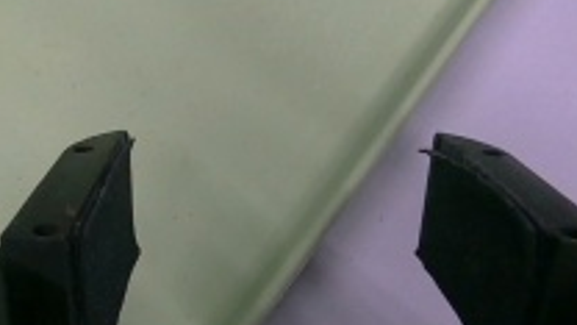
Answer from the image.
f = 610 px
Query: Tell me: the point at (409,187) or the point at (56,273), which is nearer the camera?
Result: point at (56,273)
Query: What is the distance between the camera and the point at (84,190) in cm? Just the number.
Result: 7.7
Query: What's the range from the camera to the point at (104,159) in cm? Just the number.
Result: 8.5
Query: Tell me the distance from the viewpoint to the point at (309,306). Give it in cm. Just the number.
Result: 13.2
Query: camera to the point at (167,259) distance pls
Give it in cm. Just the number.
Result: 13.0
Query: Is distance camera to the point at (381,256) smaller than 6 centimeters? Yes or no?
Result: no
